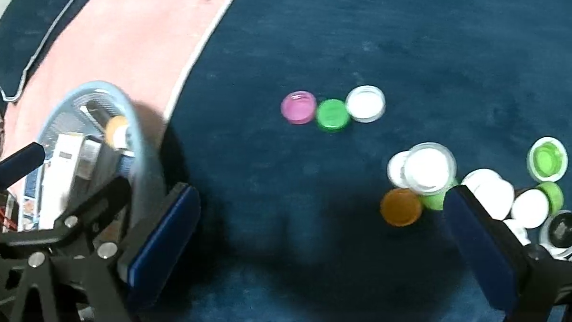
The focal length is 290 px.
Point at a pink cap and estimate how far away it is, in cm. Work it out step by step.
Position in the image: (298, 107)
Opposite edges: (280, 108), (316, 108)
Size in the image = 316 - 280 = 36 px
Actual size ≈ 3.3 cm
Distance from the camera = focal length · actual size / size in the image = 290 · 3.3 / 36 = 26.6 cm
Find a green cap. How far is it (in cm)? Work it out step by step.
Position in the image: (332, 114)
Opposite edges: (316, 122), (347, 108)
Size in the image = √((347 - 316)² + (122 - 108)²) = 34 px
Actual size ≈ 2.8 cm
Distance from the camera = focal length · actual size / size in the image = 290 · 2.8 / 34 = 23.9 cm
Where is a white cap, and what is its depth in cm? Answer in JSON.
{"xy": [366, 104], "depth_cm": 24.0}
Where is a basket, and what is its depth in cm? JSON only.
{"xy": [138, 136], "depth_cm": 20.3}
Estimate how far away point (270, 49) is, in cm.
30.2
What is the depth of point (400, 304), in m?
0.174
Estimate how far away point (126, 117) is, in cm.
21.3
